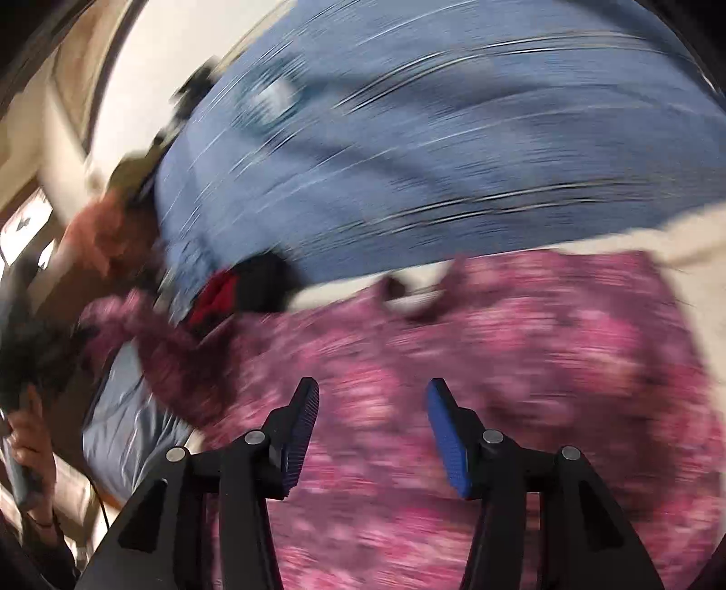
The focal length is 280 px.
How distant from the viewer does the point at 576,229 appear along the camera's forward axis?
20.0 cm

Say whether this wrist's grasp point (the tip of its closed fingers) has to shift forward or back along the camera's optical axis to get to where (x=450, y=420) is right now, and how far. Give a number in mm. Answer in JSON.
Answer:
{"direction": "back", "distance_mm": 45}

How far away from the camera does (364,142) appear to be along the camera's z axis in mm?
256

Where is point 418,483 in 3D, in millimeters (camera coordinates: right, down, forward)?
(29, 97, 131)

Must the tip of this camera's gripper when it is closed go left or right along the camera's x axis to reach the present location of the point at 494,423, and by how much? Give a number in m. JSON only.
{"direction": "right", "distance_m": 0.070}

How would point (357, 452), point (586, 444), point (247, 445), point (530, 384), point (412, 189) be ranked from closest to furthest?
1. point (247, 445)
2. point (586, 444)
3. point (530, 384)
4. point (357, 452)
5. point (412, 189)

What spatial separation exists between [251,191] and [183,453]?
0.381m

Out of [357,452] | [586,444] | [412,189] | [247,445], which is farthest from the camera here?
[412,189]

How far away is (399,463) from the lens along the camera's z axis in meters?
0.143

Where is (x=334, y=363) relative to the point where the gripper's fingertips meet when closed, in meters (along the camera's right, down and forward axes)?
(-0.027, 0.009, 0.097)

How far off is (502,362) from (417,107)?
23.6cm

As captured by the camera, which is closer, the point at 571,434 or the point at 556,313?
the point at 571,434

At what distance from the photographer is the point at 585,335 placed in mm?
130

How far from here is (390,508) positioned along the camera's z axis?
0.128 metres

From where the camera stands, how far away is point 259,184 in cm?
34.5

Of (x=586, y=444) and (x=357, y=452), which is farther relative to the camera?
(x=357, y=452)

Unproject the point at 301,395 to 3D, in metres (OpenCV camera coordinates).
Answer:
(-0.024, 0.033, 0.100)

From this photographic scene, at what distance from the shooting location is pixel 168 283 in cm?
56.0

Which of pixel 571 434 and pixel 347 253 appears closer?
pixel 571 434

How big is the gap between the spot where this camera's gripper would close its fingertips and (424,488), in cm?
7.0

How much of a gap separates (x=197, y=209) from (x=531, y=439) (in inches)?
22.43

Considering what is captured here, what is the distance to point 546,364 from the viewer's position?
13.8cm

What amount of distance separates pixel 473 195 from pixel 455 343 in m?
0.145

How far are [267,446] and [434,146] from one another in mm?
267

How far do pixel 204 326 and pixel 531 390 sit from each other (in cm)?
43.1

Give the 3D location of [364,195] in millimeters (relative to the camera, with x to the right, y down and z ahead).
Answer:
(-2, -123, 288)

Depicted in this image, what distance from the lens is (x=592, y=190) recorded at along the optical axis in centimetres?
17.1
